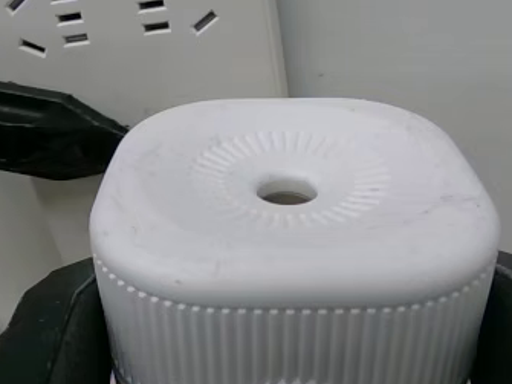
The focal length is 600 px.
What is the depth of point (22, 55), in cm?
18.5
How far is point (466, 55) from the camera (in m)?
0.168
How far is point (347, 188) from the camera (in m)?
0.087
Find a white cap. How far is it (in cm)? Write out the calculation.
Position in the image: (295, 251)
Edge pixels: (103, 299), (485, 299)
Size in the image = 485 − 103 = 382 px
Real size ≈ 5.0 cm
Distance = focal length × real size ÷ size in the image = 600 × 5.0 ÷ 382 = 7.9 cm
